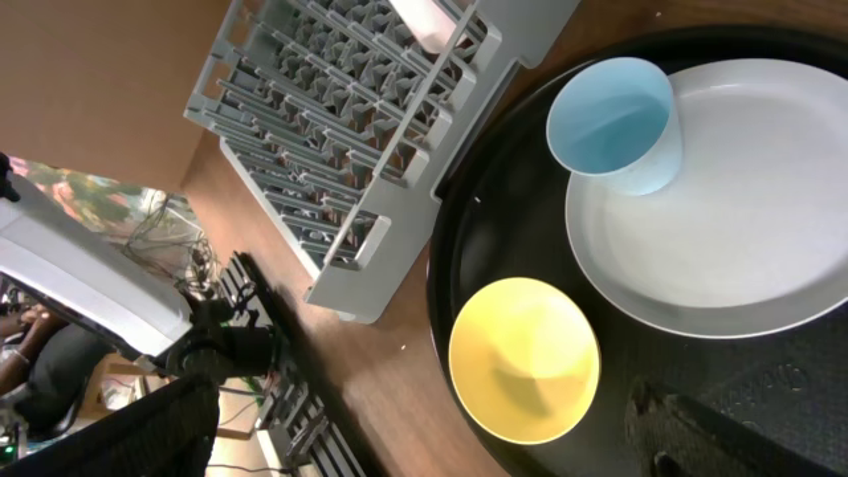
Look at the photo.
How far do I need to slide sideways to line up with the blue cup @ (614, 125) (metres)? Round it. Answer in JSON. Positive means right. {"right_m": 0.14}
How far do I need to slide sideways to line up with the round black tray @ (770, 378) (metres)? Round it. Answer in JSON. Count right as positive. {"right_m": 0.21}
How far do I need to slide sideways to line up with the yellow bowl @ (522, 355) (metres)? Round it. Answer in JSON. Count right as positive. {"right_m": 0.09}
